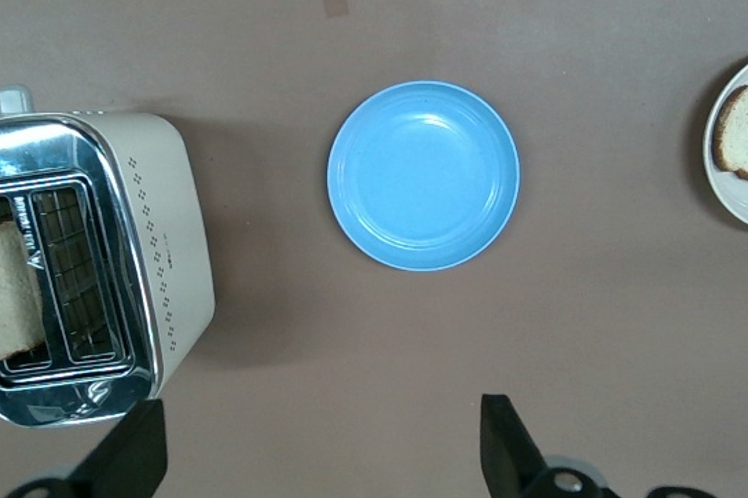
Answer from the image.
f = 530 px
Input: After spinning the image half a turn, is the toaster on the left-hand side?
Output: No
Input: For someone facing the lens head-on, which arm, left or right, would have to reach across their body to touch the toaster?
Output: Left
